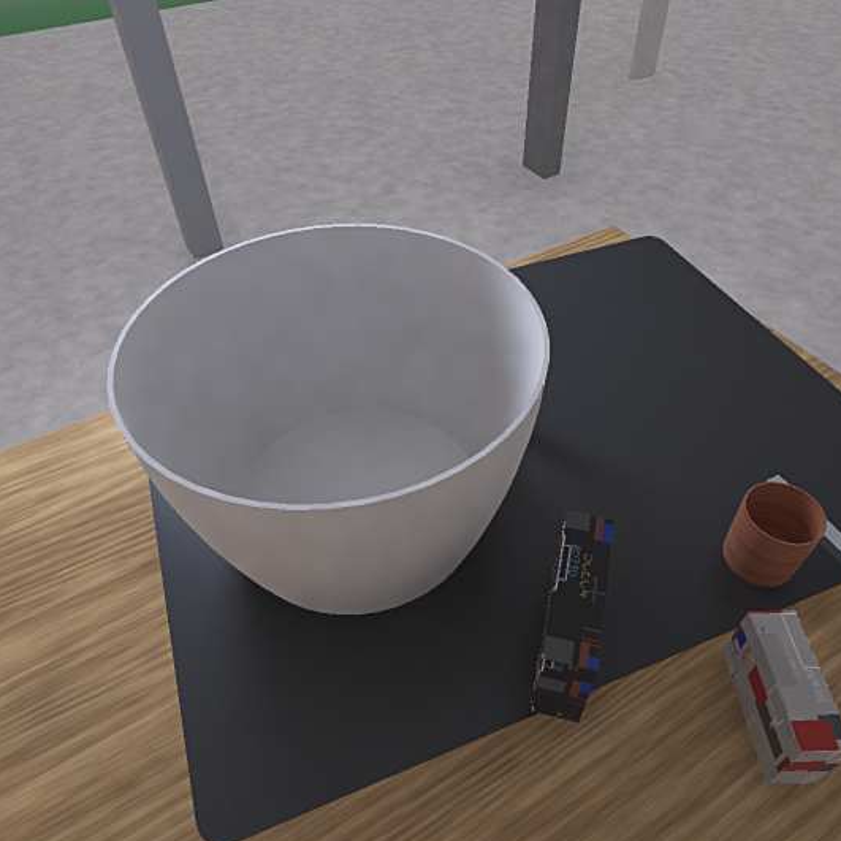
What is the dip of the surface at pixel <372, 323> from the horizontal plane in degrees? 78 degrees
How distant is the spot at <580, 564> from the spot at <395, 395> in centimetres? 20.5 centimeters
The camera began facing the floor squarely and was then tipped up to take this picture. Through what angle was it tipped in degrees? 44 degrees
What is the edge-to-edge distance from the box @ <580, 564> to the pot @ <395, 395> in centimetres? 3.3 centimeters
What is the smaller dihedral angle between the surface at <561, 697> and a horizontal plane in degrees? 90 degrees
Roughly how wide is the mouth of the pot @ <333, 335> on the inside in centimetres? 21.6 centimeters
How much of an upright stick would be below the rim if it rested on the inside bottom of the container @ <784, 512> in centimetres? 4.0 centimeters
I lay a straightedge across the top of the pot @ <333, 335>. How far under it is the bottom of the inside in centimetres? 13.5 centimeters
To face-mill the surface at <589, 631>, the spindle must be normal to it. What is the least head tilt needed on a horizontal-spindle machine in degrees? 90 degrees
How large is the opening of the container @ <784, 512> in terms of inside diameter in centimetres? 4.3 centimeters
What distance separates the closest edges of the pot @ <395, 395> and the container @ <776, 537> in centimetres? 13.3 centimeters
